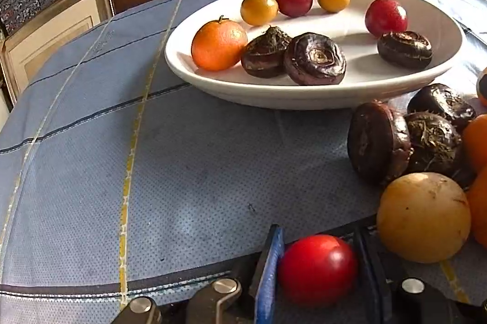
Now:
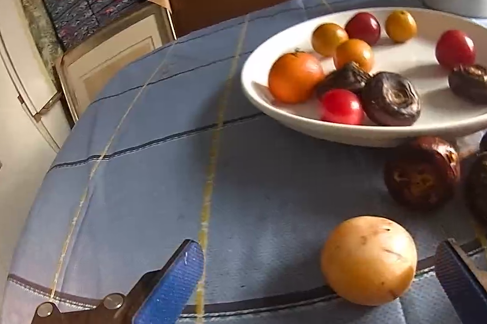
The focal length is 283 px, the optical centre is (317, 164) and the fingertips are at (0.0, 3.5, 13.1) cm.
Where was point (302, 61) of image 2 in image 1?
[225, 28]
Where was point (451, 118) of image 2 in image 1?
[376, 80]
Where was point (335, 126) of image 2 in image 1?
[251, 87]
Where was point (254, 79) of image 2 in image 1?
[179, 49]
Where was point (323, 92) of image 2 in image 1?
[245, 56]
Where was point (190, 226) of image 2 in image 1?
[112, 202]
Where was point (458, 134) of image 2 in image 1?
[383, 96]
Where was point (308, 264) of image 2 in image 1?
[226, 232]
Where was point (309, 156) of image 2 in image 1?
[231, 124]
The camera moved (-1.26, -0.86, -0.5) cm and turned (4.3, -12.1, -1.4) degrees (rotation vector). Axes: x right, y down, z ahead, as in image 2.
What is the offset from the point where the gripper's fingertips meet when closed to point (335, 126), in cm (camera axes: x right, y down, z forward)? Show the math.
Match in image 1: (251, 87)
Lens distortion: too large to triangulate
Depth: about 15.1 cm
Right of the camera = (x - centre x) * depth / focal length = (335 - 317) * 15.1 / 283 = 1.0 cm
Down from the camera = (y - centre y) * depth / focal length = (126 - 164) * 15.1 / 283 = -2.0 cm
From the fingertips = (right, down, depth) - fingertips = (1.0, -2.0, 15.1) - (0.0, 3.5, 13.1) = (1.0, -5.5, 2.0) cm
Between the fingers? no
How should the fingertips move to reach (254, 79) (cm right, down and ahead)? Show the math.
Match in image 1: (179, 49)
Lens distortion: too large to triangulate
Depth: about 23.1 cm
Right of the camera: about -5.4 cm
Down from the camera: about -7.3 cm
From the fingertips = (right, down, depth) - fingertips = (-5.4, -7.3, 23.1) - (0.0, 3.5, 13.1) = (-5.4, -10.8, 10.0) cm
Between the fingers? no
